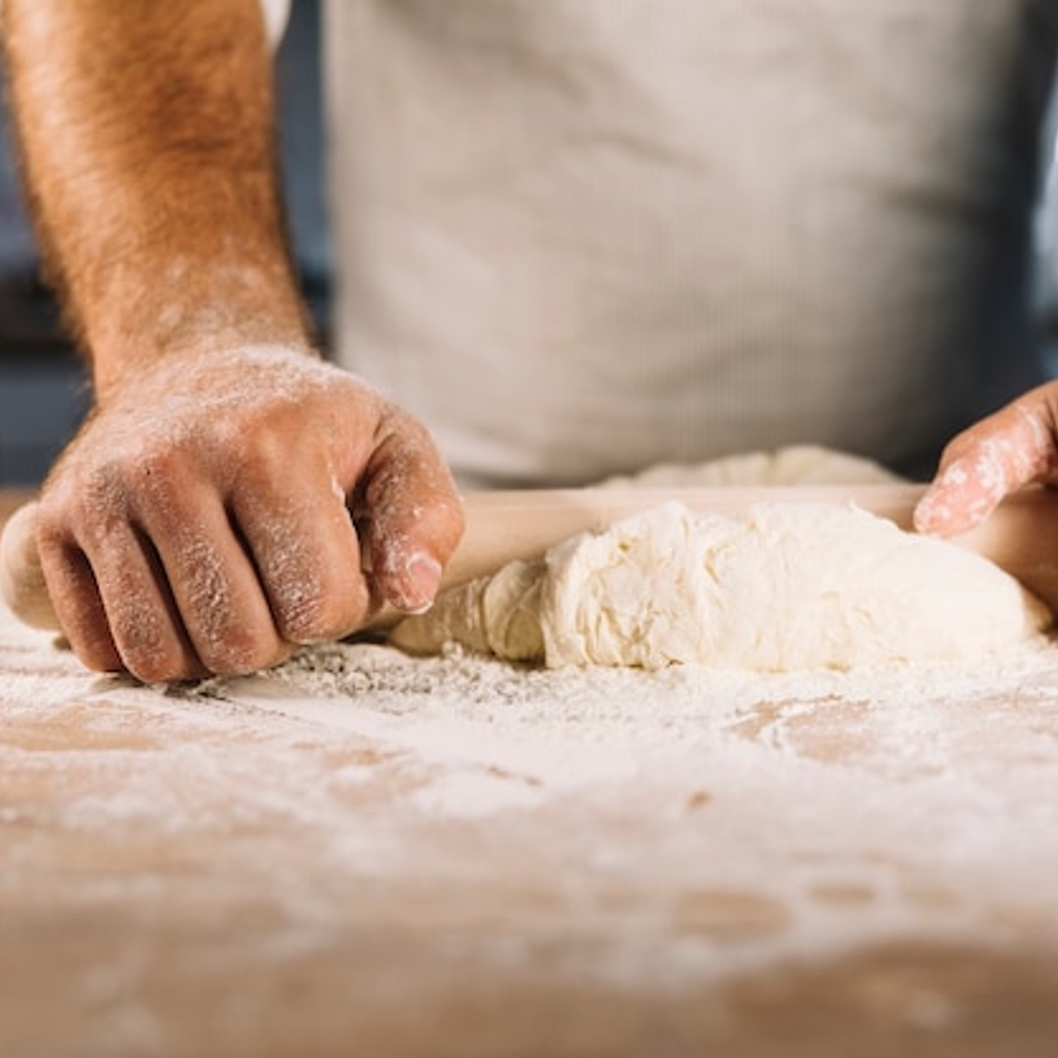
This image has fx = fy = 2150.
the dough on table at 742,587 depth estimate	520 millimetres
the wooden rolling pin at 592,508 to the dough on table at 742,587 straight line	54 millimetres
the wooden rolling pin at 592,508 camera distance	553 millimetres
